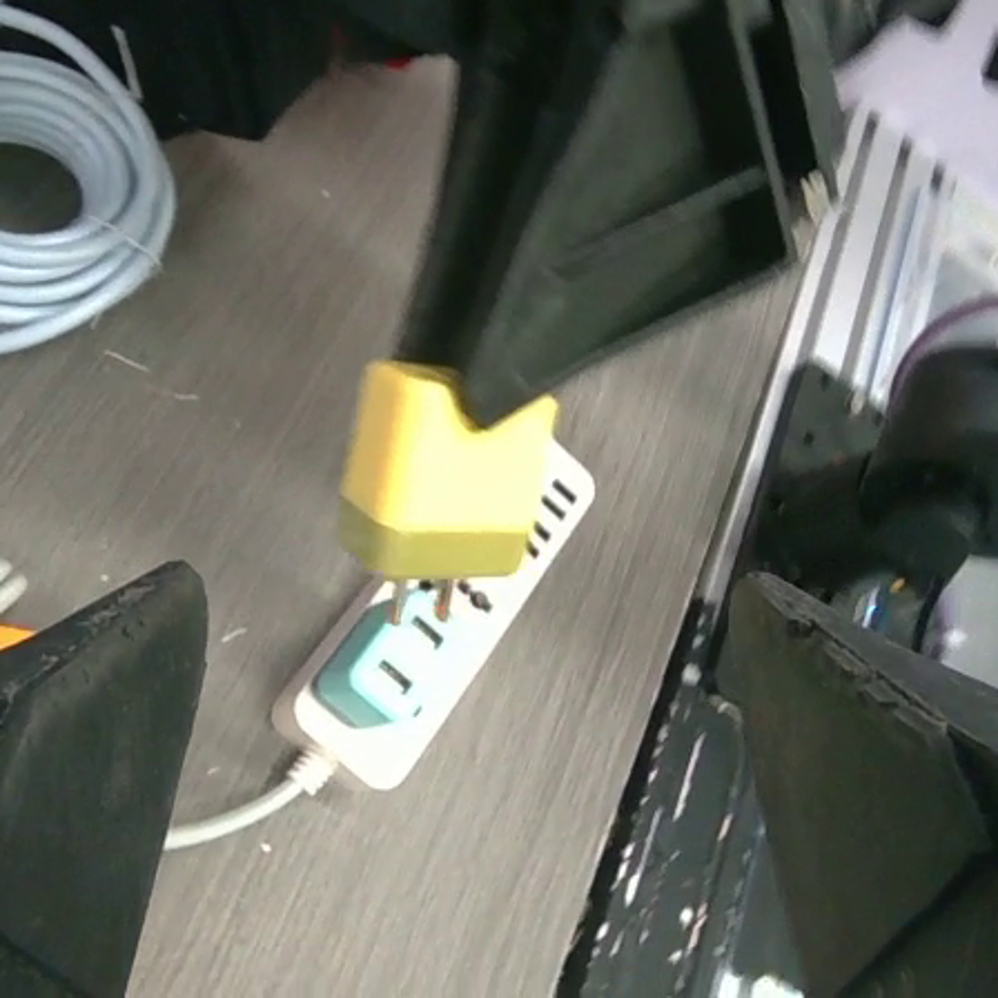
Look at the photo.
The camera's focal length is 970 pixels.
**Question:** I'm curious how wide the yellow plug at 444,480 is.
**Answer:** ~43 mm

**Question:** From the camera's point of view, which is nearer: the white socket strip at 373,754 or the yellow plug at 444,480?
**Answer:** The yellow plug

